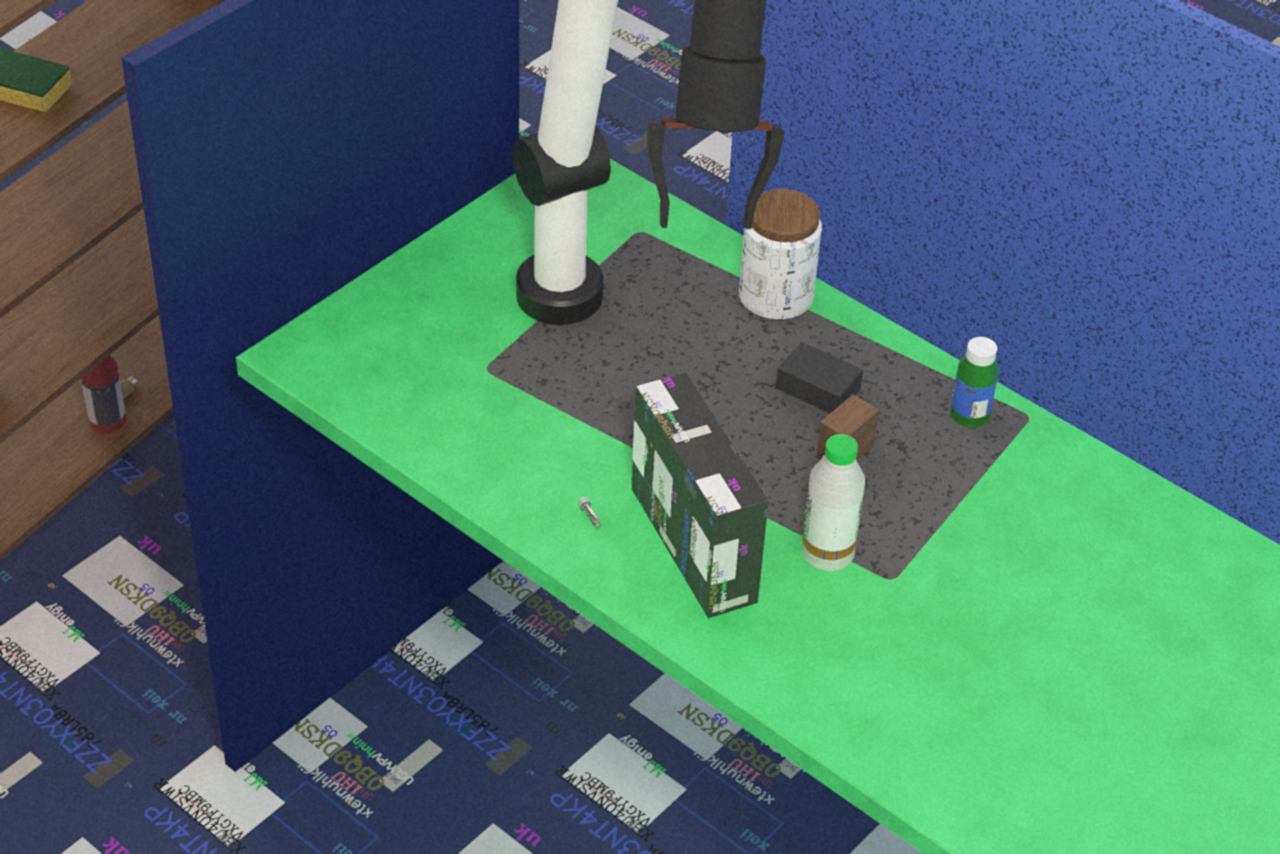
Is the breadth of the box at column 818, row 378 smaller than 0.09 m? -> Yes.
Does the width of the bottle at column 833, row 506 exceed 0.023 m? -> Yes.
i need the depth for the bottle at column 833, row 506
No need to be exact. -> The bottle at column 833, row 506 sits about 2.3 m away.
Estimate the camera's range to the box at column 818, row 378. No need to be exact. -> I'd say 2.5 m.
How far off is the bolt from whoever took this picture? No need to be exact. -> About 2.4 m from the camera.
